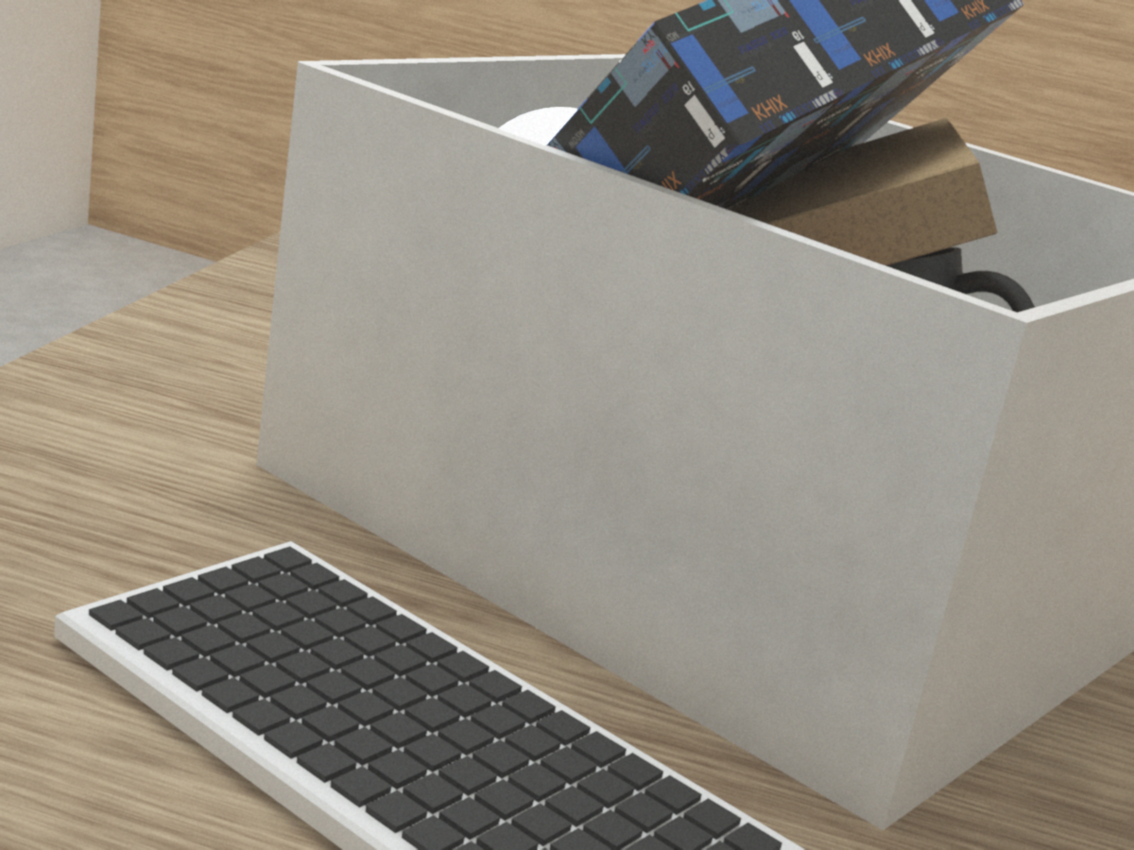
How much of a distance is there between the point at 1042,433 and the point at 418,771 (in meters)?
0.274

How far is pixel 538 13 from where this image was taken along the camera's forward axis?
3.587m

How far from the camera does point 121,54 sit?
13.170ft

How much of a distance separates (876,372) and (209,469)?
1.308ft

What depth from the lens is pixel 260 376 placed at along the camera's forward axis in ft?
3.328

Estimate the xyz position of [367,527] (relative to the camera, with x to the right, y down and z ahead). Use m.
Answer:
(-0.103, 0.053, 0.843)

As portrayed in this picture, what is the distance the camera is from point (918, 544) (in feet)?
2.078

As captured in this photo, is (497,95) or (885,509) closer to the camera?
(885,509)

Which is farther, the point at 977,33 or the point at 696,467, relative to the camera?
the point at 977,33

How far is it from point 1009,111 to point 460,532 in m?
2.736

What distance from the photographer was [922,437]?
0.624 meters

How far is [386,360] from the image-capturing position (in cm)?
81.1

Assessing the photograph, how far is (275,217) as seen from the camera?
13.075 feet

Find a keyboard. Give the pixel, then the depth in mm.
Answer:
(385, 719), 653 mm

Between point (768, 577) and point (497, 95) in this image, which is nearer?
point (768, 577)

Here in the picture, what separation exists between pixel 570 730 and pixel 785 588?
106mm

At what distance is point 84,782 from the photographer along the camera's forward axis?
0.611 meters

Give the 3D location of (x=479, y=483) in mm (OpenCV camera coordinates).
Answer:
(-42, 28, 784)
